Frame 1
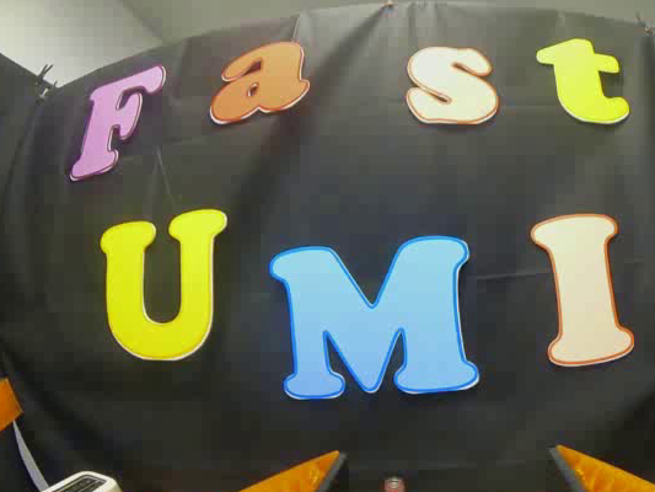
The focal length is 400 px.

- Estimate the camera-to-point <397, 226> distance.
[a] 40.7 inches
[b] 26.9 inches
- b
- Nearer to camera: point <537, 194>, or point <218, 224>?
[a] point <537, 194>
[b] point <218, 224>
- a
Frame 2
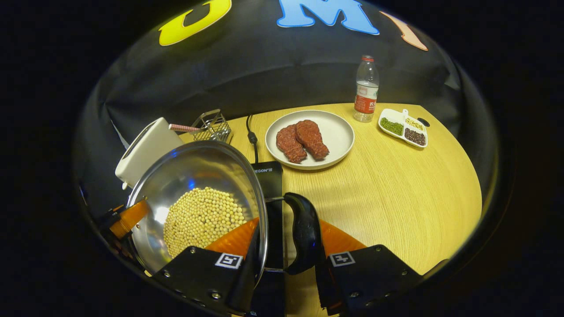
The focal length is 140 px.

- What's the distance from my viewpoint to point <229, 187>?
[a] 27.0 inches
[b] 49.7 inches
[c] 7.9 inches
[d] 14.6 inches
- c
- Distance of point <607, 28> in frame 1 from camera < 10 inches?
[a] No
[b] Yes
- a
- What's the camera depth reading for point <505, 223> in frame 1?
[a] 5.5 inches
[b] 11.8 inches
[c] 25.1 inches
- c
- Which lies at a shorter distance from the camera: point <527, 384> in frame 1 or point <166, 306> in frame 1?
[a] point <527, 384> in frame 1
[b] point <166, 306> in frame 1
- a
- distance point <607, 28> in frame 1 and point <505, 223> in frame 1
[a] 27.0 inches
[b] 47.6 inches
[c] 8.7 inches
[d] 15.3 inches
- a
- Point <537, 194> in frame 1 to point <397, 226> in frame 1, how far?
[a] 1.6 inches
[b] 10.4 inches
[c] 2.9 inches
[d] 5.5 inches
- b
